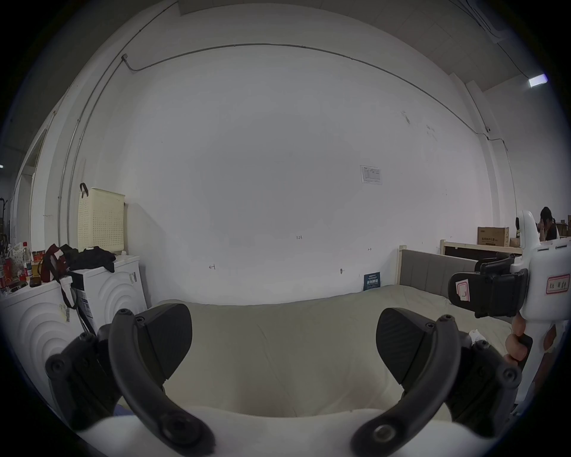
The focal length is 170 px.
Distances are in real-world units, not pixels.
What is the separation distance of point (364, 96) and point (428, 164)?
1066mm

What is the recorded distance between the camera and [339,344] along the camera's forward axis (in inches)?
24.45

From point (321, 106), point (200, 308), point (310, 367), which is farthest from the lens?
point (321, 106)

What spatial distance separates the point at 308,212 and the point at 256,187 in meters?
0.419

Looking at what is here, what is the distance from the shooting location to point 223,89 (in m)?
1.109

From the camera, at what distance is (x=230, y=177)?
3.761 feet

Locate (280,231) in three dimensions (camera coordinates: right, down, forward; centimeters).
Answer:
(-4.0, 1.5, 119.9)

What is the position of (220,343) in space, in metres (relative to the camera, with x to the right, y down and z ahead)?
(-0.306, 0.533, 0.633)

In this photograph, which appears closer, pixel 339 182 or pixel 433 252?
pixel 339 182

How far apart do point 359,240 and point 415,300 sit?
2.137ft

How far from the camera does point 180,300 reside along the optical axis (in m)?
1.057

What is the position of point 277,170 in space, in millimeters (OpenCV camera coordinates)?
(-61, -429, 1193)

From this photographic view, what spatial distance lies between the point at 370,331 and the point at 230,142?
1520mm

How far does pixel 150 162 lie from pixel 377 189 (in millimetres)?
1973

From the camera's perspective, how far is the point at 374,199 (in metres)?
1.311

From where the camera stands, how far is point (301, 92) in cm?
120.8

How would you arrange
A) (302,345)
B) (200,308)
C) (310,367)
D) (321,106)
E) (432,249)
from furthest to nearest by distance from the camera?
1. (432,249)
2. (321,106)
3. (200,308)
4. (302,345)
5. (310,367)

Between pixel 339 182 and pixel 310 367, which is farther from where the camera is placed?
pixel 339 182

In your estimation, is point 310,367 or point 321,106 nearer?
point 310,367

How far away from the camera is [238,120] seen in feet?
3.745

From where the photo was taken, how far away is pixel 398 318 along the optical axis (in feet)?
0.216

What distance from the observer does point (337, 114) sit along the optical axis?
49.54 inches

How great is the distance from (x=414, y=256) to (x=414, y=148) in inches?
48.76
